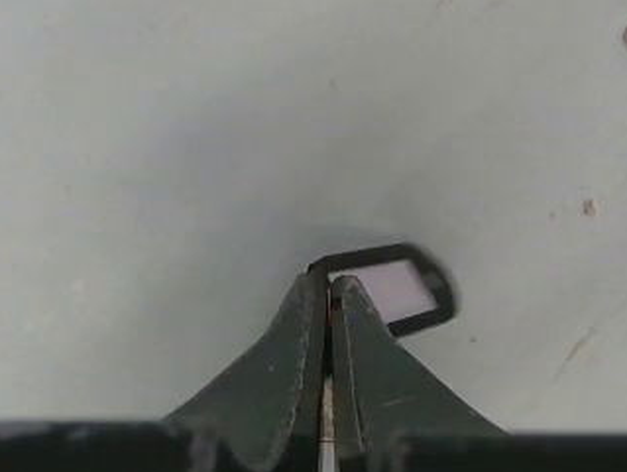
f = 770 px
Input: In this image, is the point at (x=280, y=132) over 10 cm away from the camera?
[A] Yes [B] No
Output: A
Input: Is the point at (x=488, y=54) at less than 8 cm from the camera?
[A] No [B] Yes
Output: A
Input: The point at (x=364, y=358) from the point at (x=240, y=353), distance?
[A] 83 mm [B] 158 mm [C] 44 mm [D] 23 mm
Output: A
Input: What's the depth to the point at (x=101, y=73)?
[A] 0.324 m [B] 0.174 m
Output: B
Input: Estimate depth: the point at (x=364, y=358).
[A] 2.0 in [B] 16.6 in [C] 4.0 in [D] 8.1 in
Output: C
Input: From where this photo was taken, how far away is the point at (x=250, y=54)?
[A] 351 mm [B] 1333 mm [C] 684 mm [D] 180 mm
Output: D
